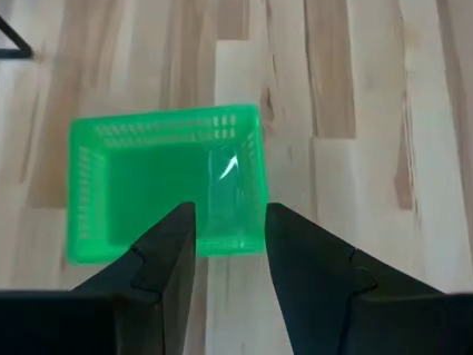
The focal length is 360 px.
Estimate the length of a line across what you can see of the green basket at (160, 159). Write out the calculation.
True span ~ 15.3 cm
Opposite edges: (69, 188), (265, 178)
Span in pixels = sqrt((265 - 69)**2 + (188 - 178)**2) = 196 px
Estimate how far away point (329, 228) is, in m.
0.318
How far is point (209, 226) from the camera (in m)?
0.323
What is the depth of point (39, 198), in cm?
34.2
